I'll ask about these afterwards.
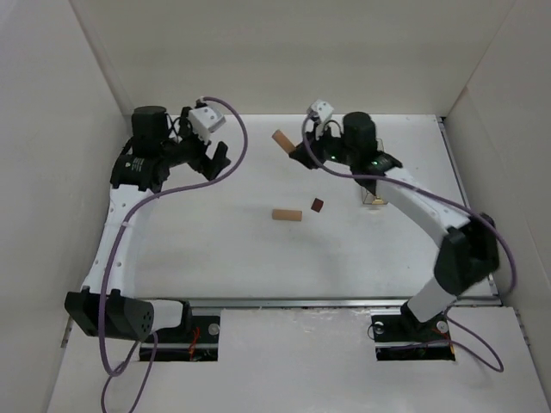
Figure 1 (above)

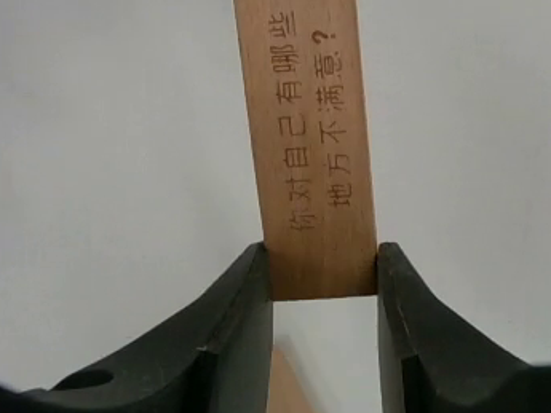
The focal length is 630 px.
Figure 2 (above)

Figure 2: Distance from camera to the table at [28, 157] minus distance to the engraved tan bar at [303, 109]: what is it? 14.4in.
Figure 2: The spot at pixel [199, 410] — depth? 2.9in.
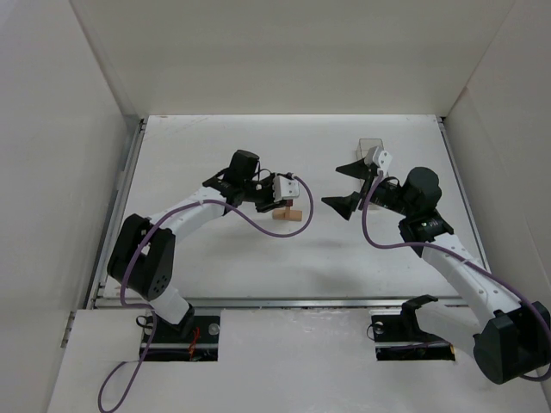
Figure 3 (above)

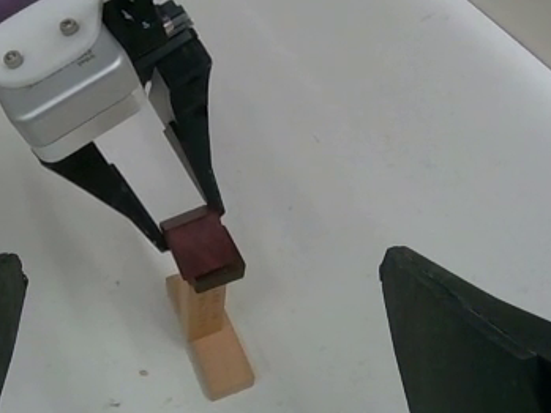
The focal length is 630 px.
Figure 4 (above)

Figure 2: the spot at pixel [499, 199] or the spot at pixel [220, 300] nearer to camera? The spot at pixel [220, 300].
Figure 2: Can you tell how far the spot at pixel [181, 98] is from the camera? 19.6in.
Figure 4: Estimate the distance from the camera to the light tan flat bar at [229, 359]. 15.8in.
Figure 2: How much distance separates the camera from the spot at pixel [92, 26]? 21.5in.
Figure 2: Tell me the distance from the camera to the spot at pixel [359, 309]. 16.0in.
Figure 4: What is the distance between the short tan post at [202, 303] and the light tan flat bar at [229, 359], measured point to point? 2.1in.
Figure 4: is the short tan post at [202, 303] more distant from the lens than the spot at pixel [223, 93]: No.
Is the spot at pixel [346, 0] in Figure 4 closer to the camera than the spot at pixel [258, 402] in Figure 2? No.
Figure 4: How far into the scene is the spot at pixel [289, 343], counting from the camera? 16.9in.
